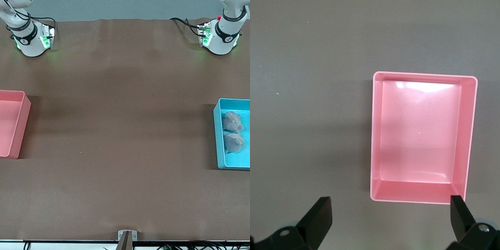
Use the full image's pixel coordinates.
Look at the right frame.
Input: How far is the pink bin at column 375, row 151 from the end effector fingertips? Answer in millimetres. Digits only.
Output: 367
